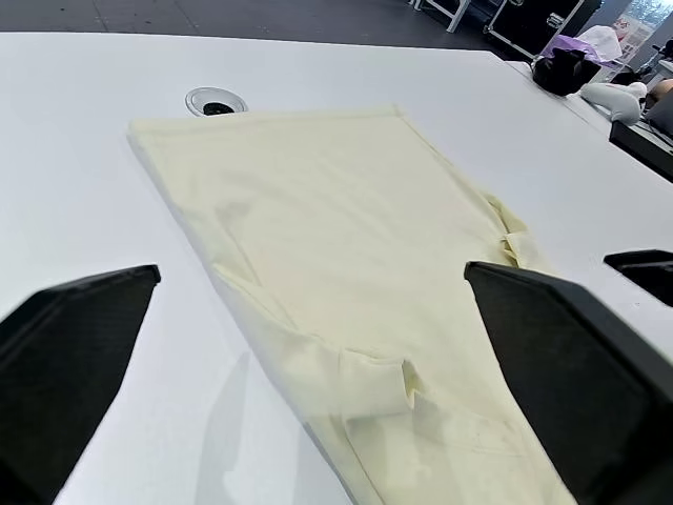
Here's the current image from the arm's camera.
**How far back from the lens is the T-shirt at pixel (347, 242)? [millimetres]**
About 267 millimetres

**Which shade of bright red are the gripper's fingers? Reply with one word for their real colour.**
Black

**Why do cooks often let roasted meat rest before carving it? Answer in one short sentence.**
Resting helps the meat keep more of its juices when it is cut.

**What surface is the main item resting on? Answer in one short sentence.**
It is resting on a smooth white tabletop.

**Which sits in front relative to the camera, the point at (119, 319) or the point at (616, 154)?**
The point at (119, 319)

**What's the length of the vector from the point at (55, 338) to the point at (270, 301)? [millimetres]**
About 153 millimetres

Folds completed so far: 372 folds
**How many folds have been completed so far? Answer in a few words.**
372 folds

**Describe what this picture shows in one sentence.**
A pale cream garment lies partly rumpled on a white table between two dark gripper fingers, with assorted items in the background.

